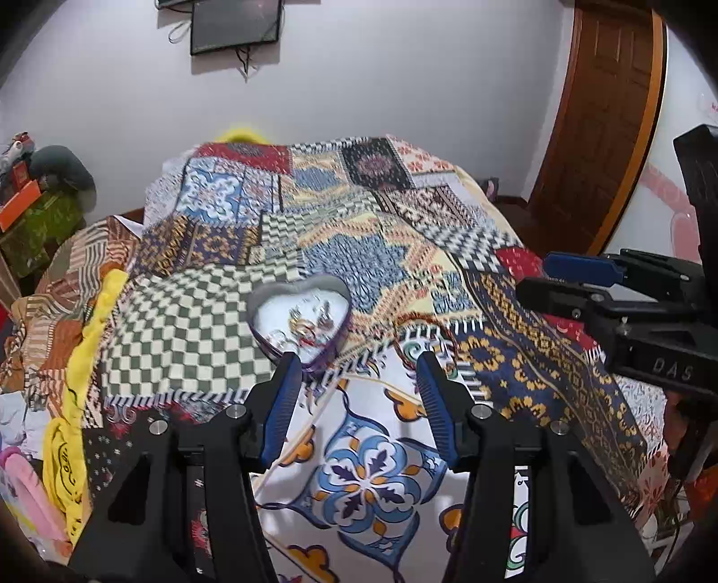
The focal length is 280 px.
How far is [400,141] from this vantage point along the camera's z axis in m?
0.711

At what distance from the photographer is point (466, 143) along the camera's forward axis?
1.471 metres

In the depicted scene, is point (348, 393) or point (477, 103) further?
point (477, 103)

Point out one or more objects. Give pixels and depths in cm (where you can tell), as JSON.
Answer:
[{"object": "patchwork bedspread", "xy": [359, 242], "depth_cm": 35.2}, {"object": "heart-shaped purple jewelry box", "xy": [299, 321], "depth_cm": 24.6}, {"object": "reddish bangle", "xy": [426, 343]}, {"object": "wooden door", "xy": [601, 112]}]

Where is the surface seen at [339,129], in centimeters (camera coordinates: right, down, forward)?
(-10.3, -81.0, 123.1)

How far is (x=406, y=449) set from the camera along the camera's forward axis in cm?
15.8

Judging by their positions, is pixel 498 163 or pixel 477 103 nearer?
pixel 477 103

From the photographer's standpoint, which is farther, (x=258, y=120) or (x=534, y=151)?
(x=534, y=151)

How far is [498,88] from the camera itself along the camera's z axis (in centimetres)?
120.9

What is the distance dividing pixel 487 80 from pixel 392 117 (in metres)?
0.678

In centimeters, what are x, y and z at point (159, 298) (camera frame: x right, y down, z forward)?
(-23.4, 1.1, 26.2)

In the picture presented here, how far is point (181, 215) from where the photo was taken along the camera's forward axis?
371 millimetres

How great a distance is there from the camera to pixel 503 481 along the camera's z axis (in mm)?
47

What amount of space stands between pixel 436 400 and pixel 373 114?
4.802ft

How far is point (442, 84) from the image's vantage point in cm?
115.9

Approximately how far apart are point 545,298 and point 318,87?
1.361m

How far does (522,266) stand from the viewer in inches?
13.40

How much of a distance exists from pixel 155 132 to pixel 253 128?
50.9 centimetres
